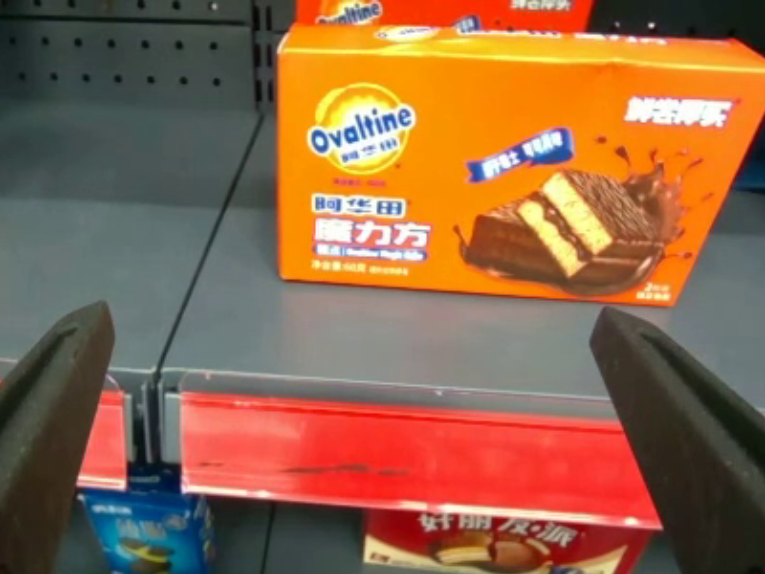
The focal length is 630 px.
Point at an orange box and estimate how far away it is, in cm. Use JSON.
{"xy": [509, 163], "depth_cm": 24.3}
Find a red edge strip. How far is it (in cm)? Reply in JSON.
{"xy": [301, 450], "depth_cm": 24.2}
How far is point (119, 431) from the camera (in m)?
0.24
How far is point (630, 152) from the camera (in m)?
0.23
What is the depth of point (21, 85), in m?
0.47
